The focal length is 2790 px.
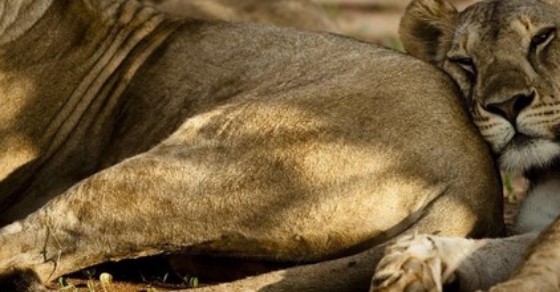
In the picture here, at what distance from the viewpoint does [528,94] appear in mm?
8951

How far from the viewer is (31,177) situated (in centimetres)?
1025

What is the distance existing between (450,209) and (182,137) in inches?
47.6

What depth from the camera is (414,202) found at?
853 centimetres

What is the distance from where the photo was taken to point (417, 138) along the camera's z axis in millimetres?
8746

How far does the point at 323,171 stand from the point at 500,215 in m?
0.61

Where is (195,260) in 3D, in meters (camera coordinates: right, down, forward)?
(-0.27, 0.37, 8.94)

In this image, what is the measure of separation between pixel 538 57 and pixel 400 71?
1.52 feet

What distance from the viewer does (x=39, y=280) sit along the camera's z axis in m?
8.69

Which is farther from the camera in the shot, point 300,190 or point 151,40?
point 151,40

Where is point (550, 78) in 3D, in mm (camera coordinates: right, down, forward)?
(887, -220, 9178)

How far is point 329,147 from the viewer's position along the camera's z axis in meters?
8.77

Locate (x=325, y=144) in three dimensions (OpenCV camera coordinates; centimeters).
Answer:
(14, -1, 880)

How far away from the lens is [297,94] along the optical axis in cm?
933

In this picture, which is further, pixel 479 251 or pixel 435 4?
pixel 435 4

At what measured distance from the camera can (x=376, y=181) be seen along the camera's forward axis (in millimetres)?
8567

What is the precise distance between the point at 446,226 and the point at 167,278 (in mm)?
1236

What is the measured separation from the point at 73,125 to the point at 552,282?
11.6ft

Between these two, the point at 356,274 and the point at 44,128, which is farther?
the point at 44,128

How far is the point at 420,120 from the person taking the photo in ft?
29.1

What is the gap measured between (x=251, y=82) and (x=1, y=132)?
0.98 meters
